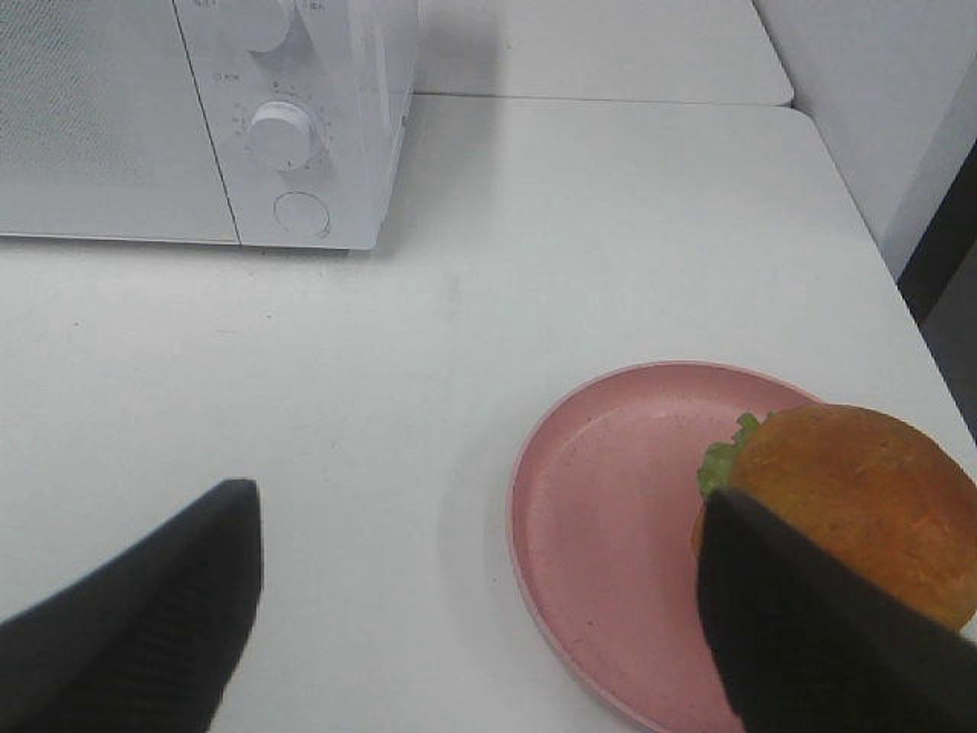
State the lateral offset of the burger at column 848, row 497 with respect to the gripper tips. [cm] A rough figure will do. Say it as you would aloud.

Thirteen centimetres right.

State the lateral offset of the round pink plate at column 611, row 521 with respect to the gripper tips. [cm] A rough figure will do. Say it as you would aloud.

Seven centimetres right.

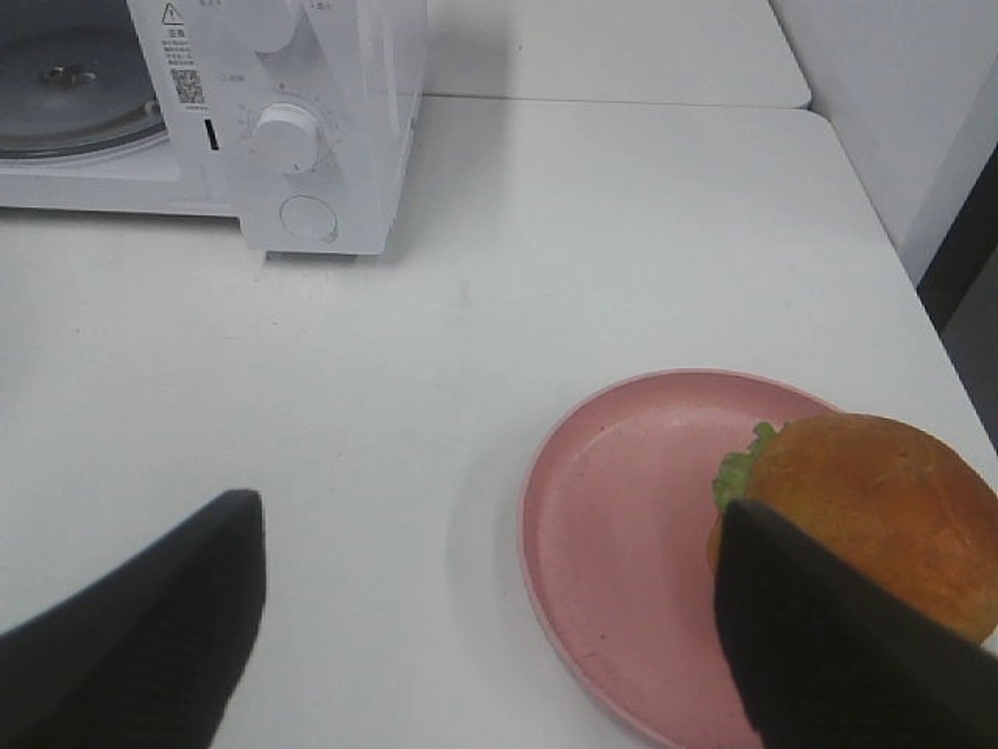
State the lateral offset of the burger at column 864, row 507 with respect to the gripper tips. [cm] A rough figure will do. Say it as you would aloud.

Twelve centimetres right.

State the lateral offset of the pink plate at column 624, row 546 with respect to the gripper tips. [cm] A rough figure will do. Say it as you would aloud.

Six centimetres right.

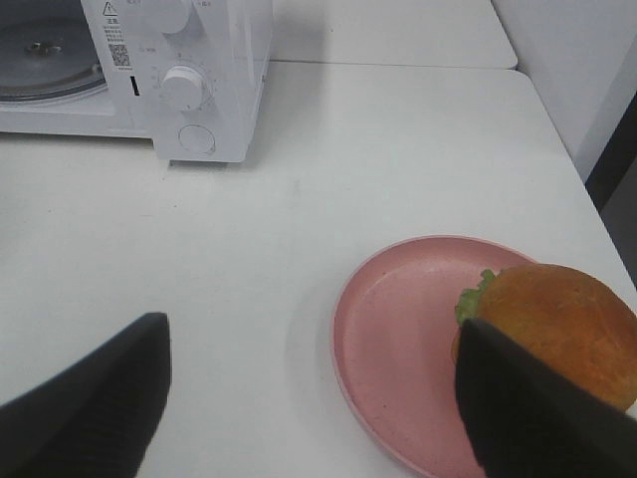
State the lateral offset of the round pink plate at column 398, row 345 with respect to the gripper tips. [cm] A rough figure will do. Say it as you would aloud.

Six centimetres right.

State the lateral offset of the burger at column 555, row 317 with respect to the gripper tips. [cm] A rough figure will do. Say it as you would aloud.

Thirteen centimetres right.

